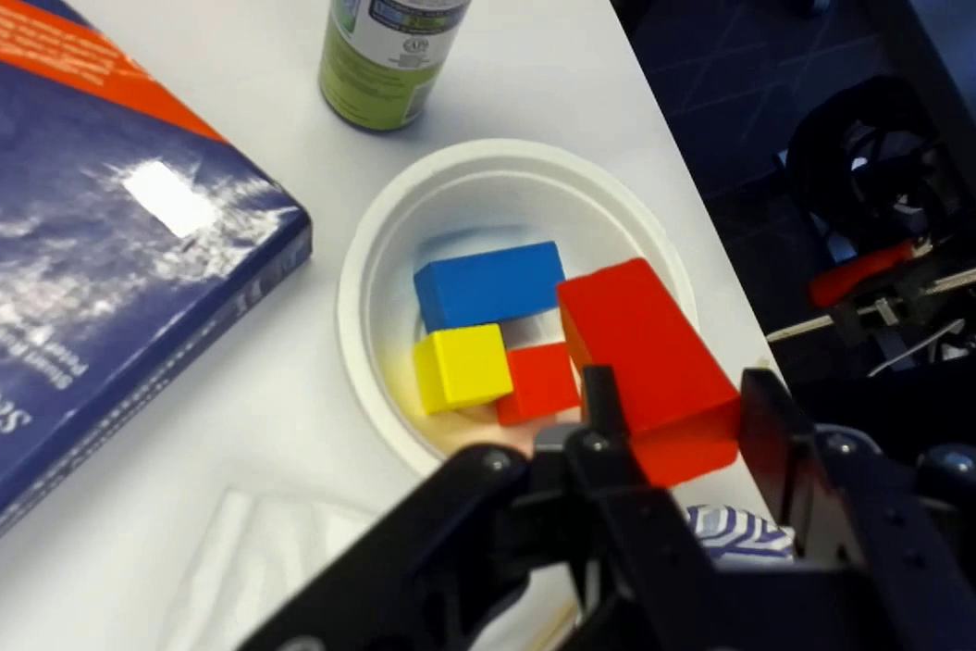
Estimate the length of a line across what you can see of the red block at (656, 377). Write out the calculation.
Physical size ≈ 6.5 cm
Edges: (591, 274), (715, 469)
Size in the image = √((715 − 591)² + (469 − 274)²) = 231 px
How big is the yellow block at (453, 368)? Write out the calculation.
Physical size ≈ 3.8 cm
Edges: (417, 375), (506, 358)
Size in the image = √((506 − 417)² + (375 − 358)²) = 91 px
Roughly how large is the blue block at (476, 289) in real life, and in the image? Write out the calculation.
Physical size ≈ 6.4 cm
Edges: (418, 299), (563, 275)
Size in the image = √((563 − 418)² + (299 − 275)²) = 147 px
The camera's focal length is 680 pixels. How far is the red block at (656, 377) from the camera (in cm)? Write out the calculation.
Depth = focal length × physical size / size in the image = 680 × 6.5 / 231 = 19.1 cm
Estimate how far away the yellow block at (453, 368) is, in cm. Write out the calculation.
Depth = focal length × physical size / size in the image = 680 × 3.8 / 91 = 28.4 cm
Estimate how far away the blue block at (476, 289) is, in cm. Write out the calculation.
Depth = focal length × physical size / size in the image = 680 × 6.4 / 147 = 29.6 cm
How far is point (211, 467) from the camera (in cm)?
26.7
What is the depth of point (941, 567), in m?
0.09
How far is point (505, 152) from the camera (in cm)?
28.1
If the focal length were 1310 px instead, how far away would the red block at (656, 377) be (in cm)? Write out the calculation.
Depth = focal length × physical size / size in the image = 1310 × 6.5 / 231 = 36.9 cm
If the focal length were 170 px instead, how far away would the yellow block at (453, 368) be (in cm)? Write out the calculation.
Depth = focal length × physical size / size in the image = 170 × 3.8 / 91 = 7.1 cm
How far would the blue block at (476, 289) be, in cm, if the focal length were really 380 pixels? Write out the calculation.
Depth = focal length × physical size / size in the image = 380 × 6.4 / 147 = 16.5 cm
